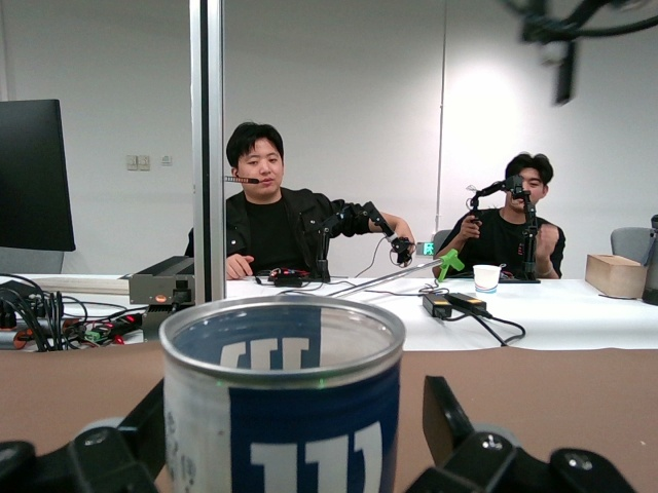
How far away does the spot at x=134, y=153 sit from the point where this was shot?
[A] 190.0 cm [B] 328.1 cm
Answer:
[B] 328.1 cm
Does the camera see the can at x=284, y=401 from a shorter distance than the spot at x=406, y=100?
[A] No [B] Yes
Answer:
[B] Yes
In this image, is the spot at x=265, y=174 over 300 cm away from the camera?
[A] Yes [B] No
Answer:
[B] No
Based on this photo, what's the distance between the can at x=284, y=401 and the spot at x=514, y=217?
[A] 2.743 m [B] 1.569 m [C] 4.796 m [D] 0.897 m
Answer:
[B] 1.569 m
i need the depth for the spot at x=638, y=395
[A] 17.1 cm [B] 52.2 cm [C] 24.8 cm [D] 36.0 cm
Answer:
[B] 52.2 cm
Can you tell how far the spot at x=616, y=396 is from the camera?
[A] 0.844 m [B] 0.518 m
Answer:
[B] 0.518 m
